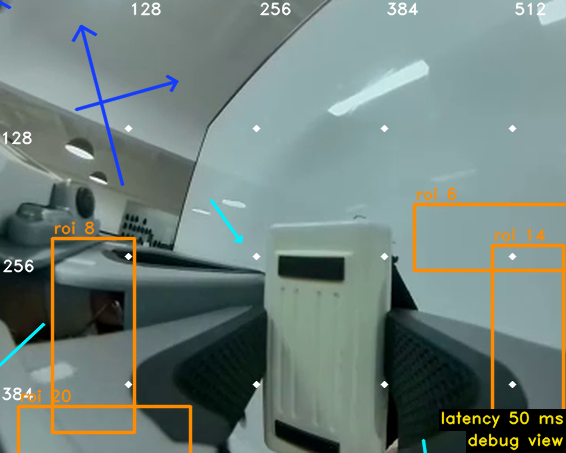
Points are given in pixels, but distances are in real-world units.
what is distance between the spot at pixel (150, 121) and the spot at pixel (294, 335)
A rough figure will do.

350 cm

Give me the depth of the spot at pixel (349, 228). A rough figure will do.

9 cm

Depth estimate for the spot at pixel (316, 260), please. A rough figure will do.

9 cm

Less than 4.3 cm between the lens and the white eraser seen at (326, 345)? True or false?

false

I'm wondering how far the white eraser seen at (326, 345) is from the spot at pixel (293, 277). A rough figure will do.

3 cm

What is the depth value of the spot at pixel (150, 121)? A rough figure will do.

279 cm

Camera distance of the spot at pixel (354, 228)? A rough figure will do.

8 cm

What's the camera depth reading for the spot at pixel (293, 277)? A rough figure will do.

10 cm

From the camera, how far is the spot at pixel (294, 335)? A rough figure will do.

9 cm

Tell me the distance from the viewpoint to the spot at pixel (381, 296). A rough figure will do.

8 cm

